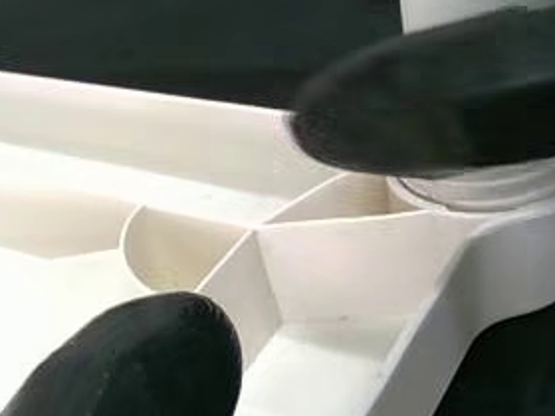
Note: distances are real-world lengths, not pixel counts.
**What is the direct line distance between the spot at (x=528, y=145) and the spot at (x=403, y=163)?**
~2.6 cm

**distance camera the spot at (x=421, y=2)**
~17.8 cm

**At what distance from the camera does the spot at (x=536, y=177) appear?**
~18.6 cm

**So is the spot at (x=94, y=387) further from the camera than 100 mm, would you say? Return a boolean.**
false

